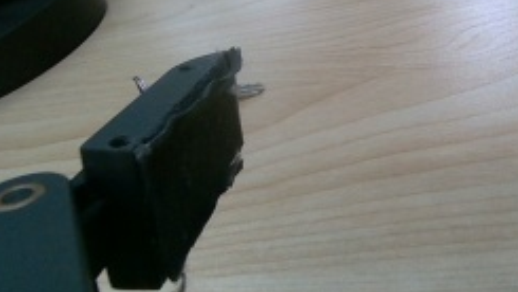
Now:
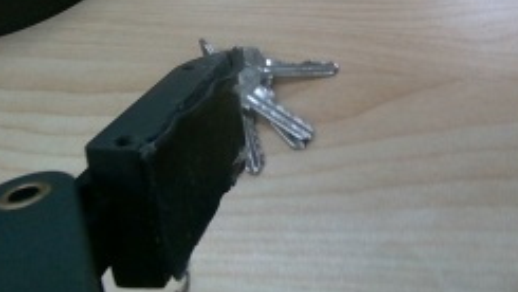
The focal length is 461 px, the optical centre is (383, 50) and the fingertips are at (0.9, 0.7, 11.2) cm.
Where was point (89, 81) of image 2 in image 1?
[39, 136]
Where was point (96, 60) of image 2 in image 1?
[48, 118]
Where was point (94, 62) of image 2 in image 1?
[46, 120]
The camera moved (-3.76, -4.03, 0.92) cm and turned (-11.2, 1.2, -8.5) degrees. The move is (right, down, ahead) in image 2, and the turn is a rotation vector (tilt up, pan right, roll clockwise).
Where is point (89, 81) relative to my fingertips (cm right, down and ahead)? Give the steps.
Same point in image 1: (39, 136)
Lens distortion: small
With the camera's turn undone = (39, 136) rotated by (11.2, -1.2, 8.5) degrees = (24, -7)
Disparity in y = -7 - 81 = -88 px
Pixels from centre = -7 - 50 = -57 px
Depth = (focal length * move down - pixels from centre * move ahead) / disparity = (461 * (-4.03) - (-57) * 0.92) / (-88) = (-1857.83 - (-52.44)) / (-88) = -1805.39 / (-88) = 20.5 cm
Right of the camera ~ -13.2 cm
Down from the camera ~ 1.4 cm
Offset = (right, down, depth) - fingertips = (-13.2, 1.4, 20.5) - (0.9, 0.7, 11.2) = (-14.1, 0.7, 9.3) cm
Would closing now pinch that exact spot? no
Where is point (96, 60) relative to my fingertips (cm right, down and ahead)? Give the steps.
Same point in image 1: (48, 118)
Lens distortion: small
With the camera's turn undone = (48, 118) rotated by (11.2, -1.2, 8.5) degrees = (33, -24)
Disparity in y = -24 - 60 = -84 px
Pixels from centre = -24 - 50 = -74 px
Depth = (focal length * move down - pixels from centre * move ahead) / disparity = (461 * (-4.03) - (-74) * 0.92) / (-84) = (-1857.83 - (-68.08)) / (-84) = -1789.75 / (-84) = 21.3 cm
Right of the camera = (x - centre x) * depth / focal length = (96 - 383) * 21.3 / 461 = -13.3 cm
Down from the camera = (y - centre y) * depth / focal length = (60 - 50) * 21.3 / 461 = 0.5 cm
Offset = (right, down, depth) - fingertips = (-13.3, 0.5, 21.3) - (0.9, 0.7, 11.2) = (-14.2, -0.2, 10.1) cm
Would closing now pinch that exact spot? no
